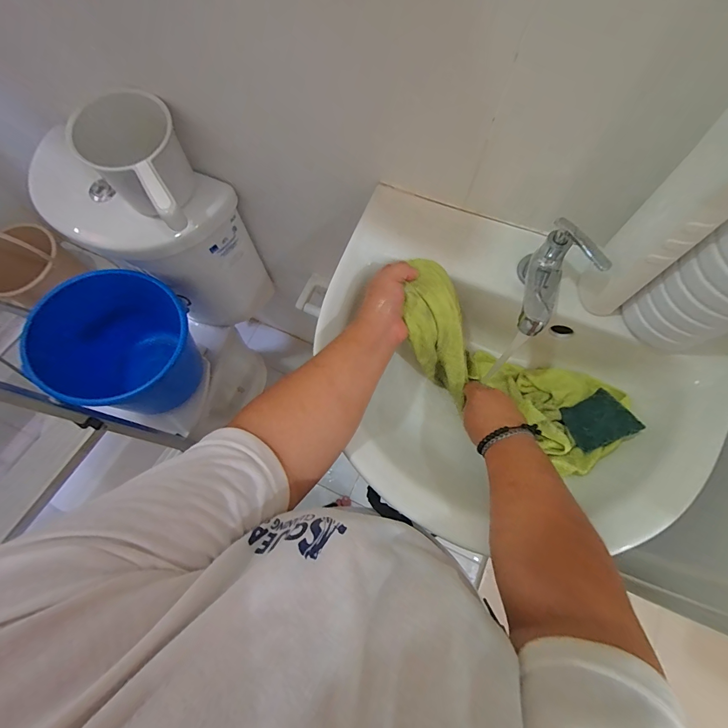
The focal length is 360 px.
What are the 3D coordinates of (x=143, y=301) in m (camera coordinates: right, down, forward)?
(-0.491, -0.138, 0.791)

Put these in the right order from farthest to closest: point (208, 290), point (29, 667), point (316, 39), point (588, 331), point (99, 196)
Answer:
1. point (208, 290)
2. point (99, 196)
3. point (316, 39)
4. point (588, 331)
5. point (29, 667)

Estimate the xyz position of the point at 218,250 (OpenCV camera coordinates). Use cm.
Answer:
(-28.5, -22.2, 69.7)

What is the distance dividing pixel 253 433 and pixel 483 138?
382 mm

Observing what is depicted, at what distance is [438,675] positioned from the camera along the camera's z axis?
193mm

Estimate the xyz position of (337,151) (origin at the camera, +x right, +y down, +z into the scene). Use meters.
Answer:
(-0.049, -0.396, 0.664)

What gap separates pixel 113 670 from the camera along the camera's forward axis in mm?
142

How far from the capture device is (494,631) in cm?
23.4

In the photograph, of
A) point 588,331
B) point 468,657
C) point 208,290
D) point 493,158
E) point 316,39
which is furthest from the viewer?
point 208,290

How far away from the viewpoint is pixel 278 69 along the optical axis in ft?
1.90

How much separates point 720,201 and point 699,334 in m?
0.16

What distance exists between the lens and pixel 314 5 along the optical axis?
1.770 ft

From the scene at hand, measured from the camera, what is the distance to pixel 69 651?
0.460 ft

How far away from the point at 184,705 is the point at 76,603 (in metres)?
0.06

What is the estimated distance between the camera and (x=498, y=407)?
1.364 feet

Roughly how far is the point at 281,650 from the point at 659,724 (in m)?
0.20

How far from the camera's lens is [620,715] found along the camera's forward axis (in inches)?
7.20

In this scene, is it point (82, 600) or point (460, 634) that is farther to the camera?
point (460, 634)

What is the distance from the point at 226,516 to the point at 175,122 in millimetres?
615

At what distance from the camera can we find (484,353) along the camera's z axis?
0.54m

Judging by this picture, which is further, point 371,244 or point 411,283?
point 371,244

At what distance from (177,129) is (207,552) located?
63.1cm

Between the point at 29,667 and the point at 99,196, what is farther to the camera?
the point at 99,196
